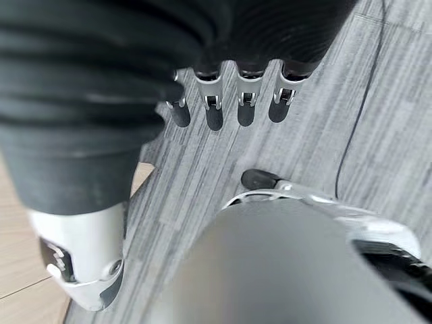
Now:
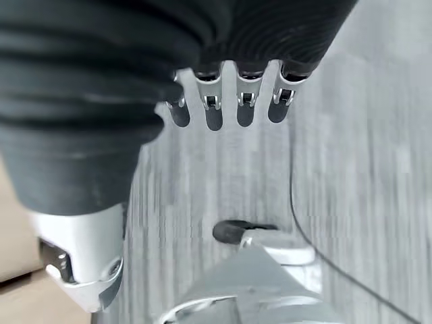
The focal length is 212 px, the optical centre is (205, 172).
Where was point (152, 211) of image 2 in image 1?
[194, 136]
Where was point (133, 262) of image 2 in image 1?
[160, 174]
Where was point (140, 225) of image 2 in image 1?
[179, 144]
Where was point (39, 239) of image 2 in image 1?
on the gripper
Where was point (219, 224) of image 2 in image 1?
[248, 171]
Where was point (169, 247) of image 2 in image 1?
[197, 174]
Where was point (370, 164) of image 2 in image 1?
[428, 173]
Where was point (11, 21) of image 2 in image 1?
on the gripper
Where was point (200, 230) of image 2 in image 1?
[230, 170]
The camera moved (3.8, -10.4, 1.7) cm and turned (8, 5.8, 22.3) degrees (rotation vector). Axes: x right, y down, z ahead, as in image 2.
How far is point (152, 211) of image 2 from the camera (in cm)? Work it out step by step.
Same point in image 1: (194, 136)
Lens distortion: small
With the camera's turn undone = (194, 136) rotated by (-8, -5.8, -22.3) degrees = (166, 176)
Disparity in y = 176 - 211 = -35 px
Pixels from centre = 176 - 172 = 4 px
Depth = (focal length · move down - pixels from centre · move ahead) / disparity = (212 · (-10.4) - 4 · 1.7) / (-35) = (-2204.8 - 6.8) / (-35) = -2211.6 / (-35) = 63.2 cm
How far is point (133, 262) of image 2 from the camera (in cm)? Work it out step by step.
Same point in image 1: (160, 174)
Lens distortion: small
With the camera's turn undone = (160, 174) rotated by (-8, -5.8, -22.3) degrees = (147, 226)
Disparity in y = 226 - 262 = -36 px
Pixels from centre = 226 - 172 = 54 px
Depth = (focal length · move down - pixels from centre · move ahead) / disparity = (212 · (-10.4) - 54 · 1.7) / (-36) = (-2204.8 - 91.8) / (-36) = -2296.6 / (-36) = 63.8 cm
